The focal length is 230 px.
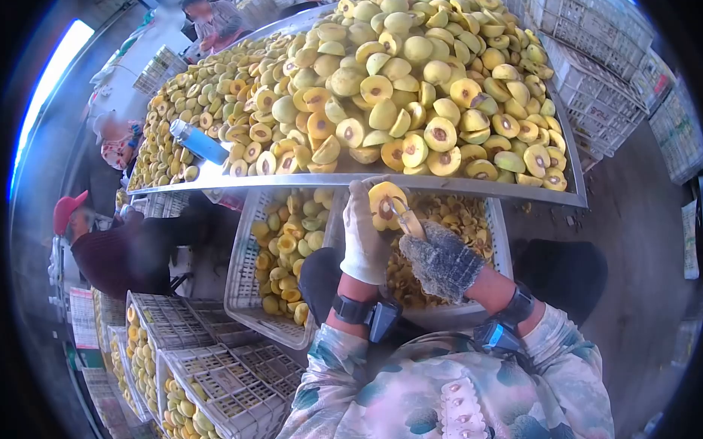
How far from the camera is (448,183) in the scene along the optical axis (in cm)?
38.2

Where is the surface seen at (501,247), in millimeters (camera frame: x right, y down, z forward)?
(378, 68, 491)

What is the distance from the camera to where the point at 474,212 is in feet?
1.972

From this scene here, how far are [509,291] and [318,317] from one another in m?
0.337

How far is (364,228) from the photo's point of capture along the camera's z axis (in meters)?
0.285

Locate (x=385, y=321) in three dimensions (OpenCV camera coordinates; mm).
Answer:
(46, 138, 292)

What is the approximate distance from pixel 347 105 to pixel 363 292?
424 millimetres

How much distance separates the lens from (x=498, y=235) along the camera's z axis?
50.3 cm

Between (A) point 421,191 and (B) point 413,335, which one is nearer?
(B) point 413,335

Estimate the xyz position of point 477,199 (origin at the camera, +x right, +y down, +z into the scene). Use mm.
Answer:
(372, -63, 614)

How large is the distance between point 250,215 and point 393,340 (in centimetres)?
62.5

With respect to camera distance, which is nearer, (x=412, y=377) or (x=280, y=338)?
(x=412, y=377)

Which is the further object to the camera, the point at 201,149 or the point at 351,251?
the point at 201,149

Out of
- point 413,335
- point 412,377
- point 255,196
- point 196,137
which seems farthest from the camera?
point 255,196

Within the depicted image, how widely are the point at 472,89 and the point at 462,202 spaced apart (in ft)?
1.187

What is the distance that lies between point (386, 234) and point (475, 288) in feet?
0.451

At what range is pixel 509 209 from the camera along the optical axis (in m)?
0.702

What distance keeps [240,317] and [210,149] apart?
1.813ft

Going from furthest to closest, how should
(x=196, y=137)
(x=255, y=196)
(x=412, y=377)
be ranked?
(x=255, y=196), (x=196, y=137), (x=412, y=377)

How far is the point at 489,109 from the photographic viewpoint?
0.364 metres

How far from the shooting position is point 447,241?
0.836 ft

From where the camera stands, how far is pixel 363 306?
306 mm

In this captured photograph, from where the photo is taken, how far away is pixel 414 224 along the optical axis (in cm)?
28.2
